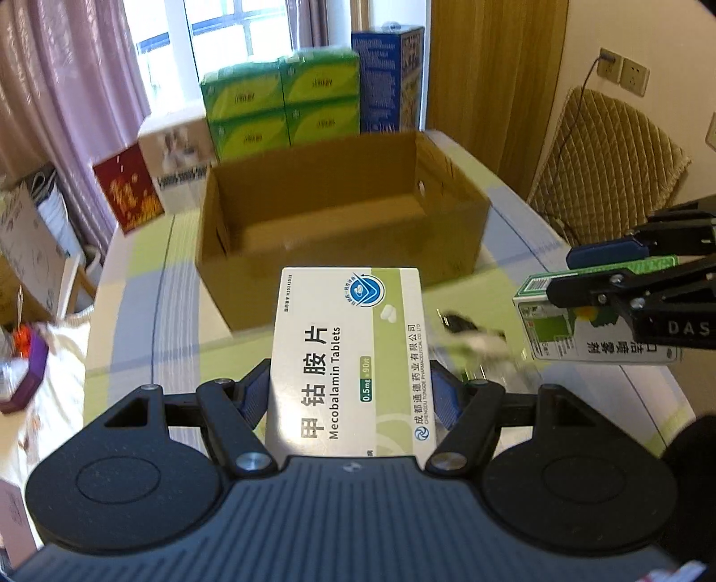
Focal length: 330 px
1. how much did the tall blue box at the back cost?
i can't tell its price from the photo.
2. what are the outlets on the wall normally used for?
they're used to plug in electrical devices and give them power.
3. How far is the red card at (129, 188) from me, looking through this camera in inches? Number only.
18.9
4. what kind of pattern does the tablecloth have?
it has a checked pattern of big pale blocks in blue, yellow and white.
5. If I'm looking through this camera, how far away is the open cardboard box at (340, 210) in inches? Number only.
21.4
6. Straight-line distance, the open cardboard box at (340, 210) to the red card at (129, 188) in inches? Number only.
15.1
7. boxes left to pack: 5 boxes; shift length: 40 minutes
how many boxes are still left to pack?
there are 5 boxes left to pack.
